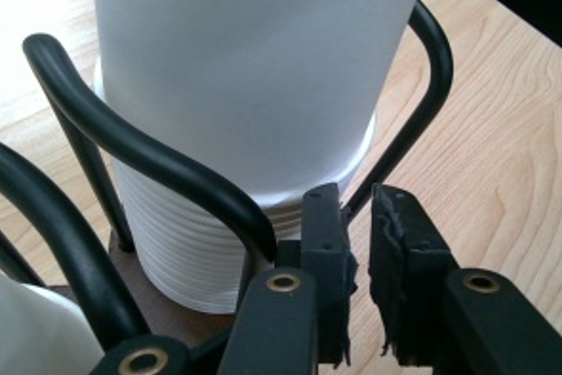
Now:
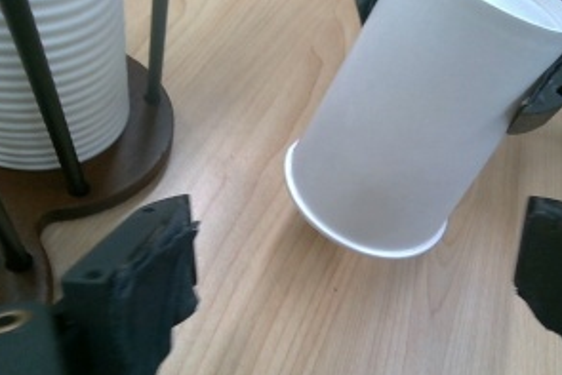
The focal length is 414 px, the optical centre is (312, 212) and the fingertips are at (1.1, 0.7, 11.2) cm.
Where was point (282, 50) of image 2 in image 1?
[464, 189]
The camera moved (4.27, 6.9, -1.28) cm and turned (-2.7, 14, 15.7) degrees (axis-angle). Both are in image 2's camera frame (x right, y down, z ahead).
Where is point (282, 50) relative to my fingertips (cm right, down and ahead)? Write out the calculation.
In image 1: (464, 189)
Lens distortion: small
Without the rotation = (464, 189) rotated by (2.7, -14, -15.7) degrees = (345, 146)
Parallax in y = 146 − 50 = 96 px
Pixels from centre = 146 − 212 = -66 px
Depth = (focal length × move down − pixels from centre × move ahead) / parallax = (414 × 6.9 − (-66) × (-1.28)) / 96 = (2856.6 − 84.48) / 96 = 2772.12 / 96 = 28.9 cm
Right of the camera = (x − centre x) × depth / focal length = (282 − 312) × 28.9 / 414 = -2.1 cm
Down from the camera = (y − centre y) × depth / focal length = (50 − 212) × 28.9 / 414 = -11.3 cm
Offset = (right, down, depth) − fingertips = (-2.1, -11.3, 28.9) − (1.1, 0.7, 11.2) = (-3.2, -12.0, 17.7) cm
Between the fingers? no
